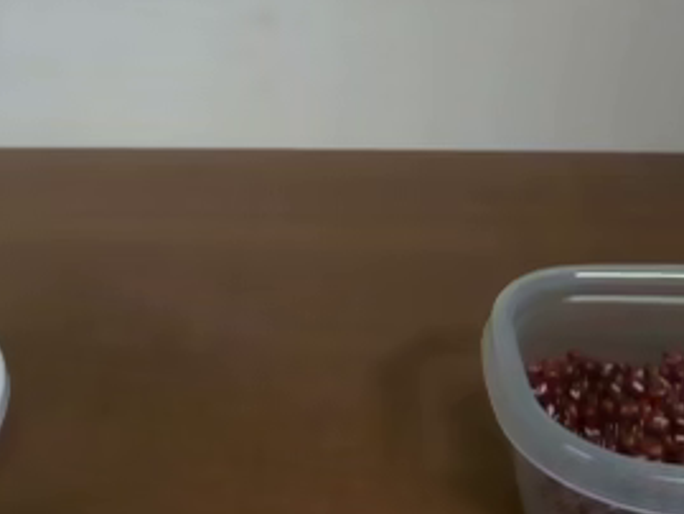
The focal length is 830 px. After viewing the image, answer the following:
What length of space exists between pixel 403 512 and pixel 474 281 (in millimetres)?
174

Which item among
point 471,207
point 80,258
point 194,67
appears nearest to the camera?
point 80,258

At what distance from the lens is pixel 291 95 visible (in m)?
0.61

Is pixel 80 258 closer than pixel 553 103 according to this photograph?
Yes

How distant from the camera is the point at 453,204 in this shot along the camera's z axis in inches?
21.62

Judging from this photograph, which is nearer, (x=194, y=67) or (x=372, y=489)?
(x=372, y=489)

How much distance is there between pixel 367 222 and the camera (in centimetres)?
52.7

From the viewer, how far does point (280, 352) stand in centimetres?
40.8

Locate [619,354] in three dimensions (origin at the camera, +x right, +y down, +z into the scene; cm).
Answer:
(10.5, 3.8, 34.2)

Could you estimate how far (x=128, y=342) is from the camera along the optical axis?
1.354ft

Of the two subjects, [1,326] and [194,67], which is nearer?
[1,326]

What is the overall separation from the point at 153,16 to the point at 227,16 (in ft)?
0.17

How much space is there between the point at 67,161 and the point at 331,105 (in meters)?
0.20

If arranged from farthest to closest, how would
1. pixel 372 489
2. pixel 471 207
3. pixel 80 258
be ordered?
pixel 471 207, pixel 80 258, pixel 372 489

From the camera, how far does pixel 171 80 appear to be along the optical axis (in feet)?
1.97

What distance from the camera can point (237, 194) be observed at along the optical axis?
21.96 inches

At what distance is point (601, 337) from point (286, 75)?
0.34m

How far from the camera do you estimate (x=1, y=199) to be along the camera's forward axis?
55.1 centimetres

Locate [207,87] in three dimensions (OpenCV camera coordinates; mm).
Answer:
(-100, -125, 603)

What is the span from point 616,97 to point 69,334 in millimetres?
408

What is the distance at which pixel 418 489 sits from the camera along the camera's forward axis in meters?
0.34

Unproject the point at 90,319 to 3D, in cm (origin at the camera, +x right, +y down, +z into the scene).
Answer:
(-13.5, 3.3, 42.8)

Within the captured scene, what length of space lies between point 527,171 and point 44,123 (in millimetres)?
360
